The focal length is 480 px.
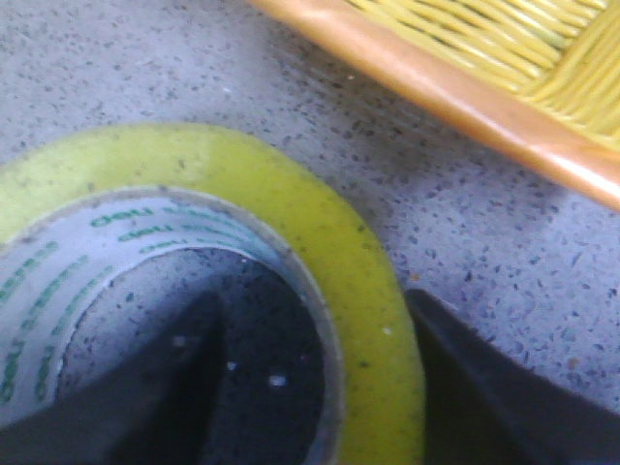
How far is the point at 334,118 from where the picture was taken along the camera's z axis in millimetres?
151

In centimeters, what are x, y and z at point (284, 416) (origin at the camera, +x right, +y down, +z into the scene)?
(-0.7, 5.3, 12.5)

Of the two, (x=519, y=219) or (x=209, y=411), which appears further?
(x=519, y=219)

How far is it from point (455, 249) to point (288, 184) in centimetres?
6.7

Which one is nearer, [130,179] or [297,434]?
[130,179]

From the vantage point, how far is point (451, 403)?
0.070m

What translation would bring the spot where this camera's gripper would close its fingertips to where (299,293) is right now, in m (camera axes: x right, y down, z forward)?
(-0.002, -0.017, -0.021)

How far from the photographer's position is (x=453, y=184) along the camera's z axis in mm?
144

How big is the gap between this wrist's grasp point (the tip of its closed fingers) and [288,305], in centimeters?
1.9

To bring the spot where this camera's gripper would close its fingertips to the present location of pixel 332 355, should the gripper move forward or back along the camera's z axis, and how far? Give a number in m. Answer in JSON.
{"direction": "back", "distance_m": 0.032}

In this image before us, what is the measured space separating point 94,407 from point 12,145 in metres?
0.113

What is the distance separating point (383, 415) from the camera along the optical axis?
0.081 metres

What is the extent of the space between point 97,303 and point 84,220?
0.042 meters

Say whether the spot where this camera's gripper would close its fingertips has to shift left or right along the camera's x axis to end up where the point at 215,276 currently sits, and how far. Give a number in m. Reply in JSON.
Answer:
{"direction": "left", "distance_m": 0.027}

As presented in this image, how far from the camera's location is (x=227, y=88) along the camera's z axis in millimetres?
154

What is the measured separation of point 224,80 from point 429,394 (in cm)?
11.4

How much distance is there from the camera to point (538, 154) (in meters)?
0.084

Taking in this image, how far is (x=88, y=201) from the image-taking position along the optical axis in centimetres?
9.5

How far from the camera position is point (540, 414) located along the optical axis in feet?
0.193

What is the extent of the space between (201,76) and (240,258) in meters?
0.062

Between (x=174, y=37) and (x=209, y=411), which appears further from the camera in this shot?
(x=174, y=37)

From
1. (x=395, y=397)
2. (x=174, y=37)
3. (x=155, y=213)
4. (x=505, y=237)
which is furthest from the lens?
(x=174, y=37)

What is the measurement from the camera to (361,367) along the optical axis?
0.083 m

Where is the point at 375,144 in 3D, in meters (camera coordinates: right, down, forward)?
(0.020, -0.021, 0.148)

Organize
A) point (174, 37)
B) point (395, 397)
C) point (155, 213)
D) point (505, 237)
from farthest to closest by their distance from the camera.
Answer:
point (174, 37) → point (505, 237) → point (155, 213) → point (395, 397)

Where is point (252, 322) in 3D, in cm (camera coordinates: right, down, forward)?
(-1.6, 3.0, 13.2)

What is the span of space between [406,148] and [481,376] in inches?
3.47
